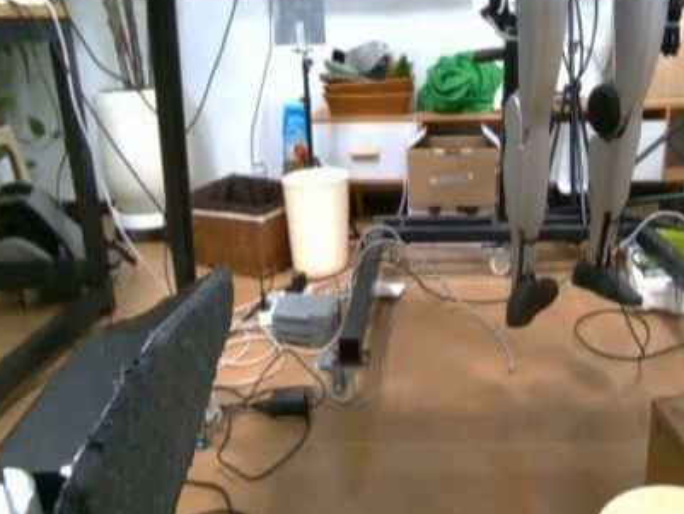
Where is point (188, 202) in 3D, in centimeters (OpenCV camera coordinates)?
(-29.0, -7.9, 111.1)

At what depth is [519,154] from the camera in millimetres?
1139

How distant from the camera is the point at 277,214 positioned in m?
2.079

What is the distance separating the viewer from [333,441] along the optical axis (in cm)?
126.2

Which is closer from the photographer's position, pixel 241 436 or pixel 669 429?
pixel 669 429

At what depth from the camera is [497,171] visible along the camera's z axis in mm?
2091

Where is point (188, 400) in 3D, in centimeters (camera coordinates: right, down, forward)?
(-2.5, 1.8, 9.3)

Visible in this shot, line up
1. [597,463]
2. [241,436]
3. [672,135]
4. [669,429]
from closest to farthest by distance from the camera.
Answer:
[669,429] < [597,463] < [241,436] < [672,135]

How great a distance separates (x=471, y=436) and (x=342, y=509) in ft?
1.097

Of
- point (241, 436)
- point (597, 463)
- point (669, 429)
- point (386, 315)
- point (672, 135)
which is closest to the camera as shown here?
point (669, 429)

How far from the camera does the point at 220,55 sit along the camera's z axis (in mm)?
2683

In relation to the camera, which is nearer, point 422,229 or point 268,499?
point 268,499

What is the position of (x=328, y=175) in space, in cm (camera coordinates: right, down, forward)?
(-4.1, -22.7, 206.7)

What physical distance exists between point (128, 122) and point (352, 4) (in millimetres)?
1046

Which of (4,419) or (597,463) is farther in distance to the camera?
(4,419)

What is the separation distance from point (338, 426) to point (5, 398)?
861mm

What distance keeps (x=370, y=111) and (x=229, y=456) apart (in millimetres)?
1420

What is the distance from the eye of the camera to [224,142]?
2.820m

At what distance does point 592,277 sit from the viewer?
1308 millimetres

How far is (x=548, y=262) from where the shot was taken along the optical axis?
1.998 meters

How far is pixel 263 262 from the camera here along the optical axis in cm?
207.9

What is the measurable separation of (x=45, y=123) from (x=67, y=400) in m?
2.976

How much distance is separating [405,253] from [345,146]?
0.507 metres
